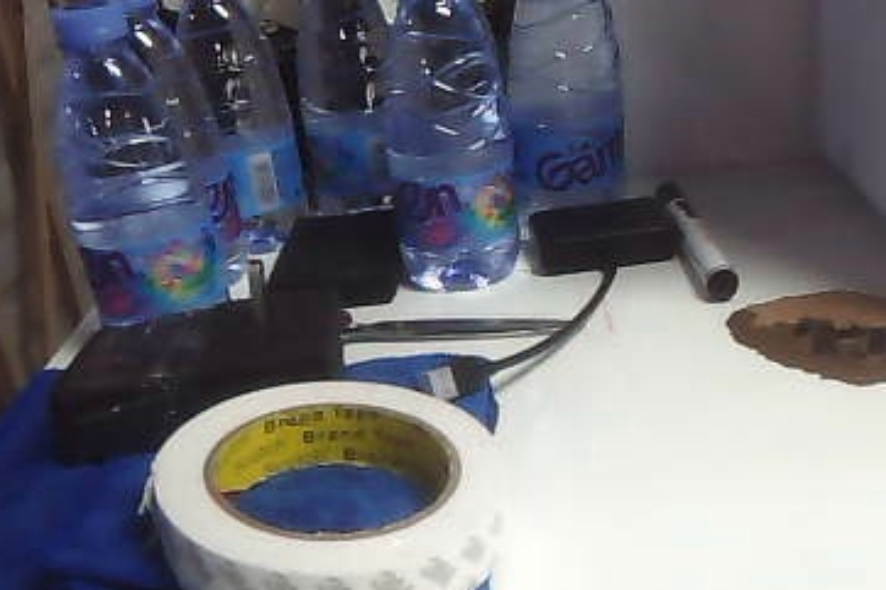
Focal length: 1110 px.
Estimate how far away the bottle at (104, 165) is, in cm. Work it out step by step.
Physical size ~ 5.4 cm
Edges: (62, 178), (175, 145)
Size in pixels = sqrt((175 - 62)**2 + (178 - 145)**2) = 118 px
Depth = focal length * physical size / size in pixels = 1110 * 5.4 / 118 = 50.8 cm
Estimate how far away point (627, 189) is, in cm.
68.7
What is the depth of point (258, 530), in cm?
33.4
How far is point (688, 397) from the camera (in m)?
0.47
